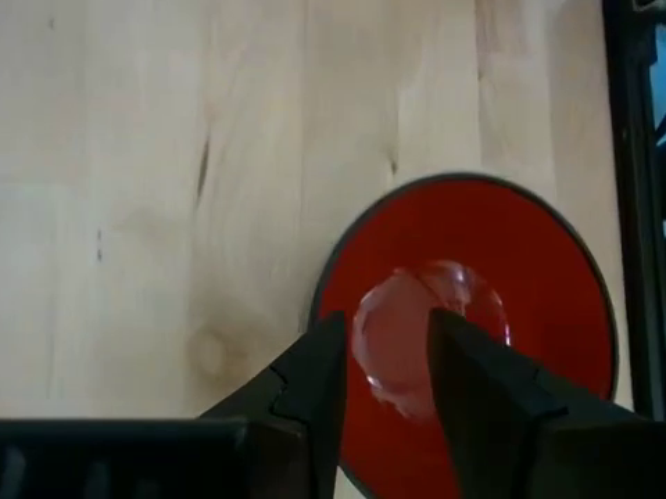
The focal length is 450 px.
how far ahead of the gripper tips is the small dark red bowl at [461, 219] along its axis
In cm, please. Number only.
7.0
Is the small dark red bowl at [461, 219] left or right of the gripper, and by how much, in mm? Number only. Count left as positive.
-37
